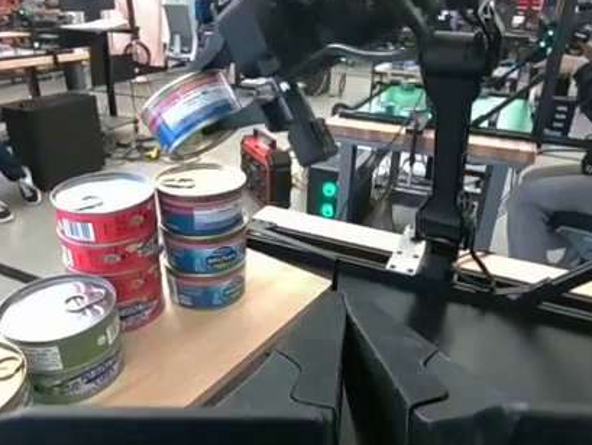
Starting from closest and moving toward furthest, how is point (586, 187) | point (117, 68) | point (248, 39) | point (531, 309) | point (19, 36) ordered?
point (248, 39)
point (531, 309)
point (586, 187)
point (19, 36)
point (117, 68)

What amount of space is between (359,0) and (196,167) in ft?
0.747

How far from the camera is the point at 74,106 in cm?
321.1

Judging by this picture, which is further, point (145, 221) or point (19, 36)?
point (19, 36)

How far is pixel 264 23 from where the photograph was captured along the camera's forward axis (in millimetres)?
297

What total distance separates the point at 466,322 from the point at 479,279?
115 millimetres

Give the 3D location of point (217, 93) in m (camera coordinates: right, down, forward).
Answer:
(-0.063, -0.104, 0.382)

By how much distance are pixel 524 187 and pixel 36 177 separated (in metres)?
2.919

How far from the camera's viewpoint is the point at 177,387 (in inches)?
14.56

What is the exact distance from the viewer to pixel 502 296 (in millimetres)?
731

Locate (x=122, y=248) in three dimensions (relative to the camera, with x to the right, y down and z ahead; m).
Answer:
(-0.146, 0.022, 0.396)

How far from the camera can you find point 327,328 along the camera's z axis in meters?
0.083

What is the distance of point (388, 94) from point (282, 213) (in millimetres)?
1467

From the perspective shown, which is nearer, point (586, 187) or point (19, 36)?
point (586, 187)

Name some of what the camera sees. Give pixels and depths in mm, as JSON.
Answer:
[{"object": "blue-and-pink-labelled can", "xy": [188, 110], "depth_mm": 384}]

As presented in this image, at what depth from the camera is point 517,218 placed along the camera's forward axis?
2.002m

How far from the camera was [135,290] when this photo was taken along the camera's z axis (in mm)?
419

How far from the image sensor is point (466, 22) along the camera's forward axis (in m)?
0.525
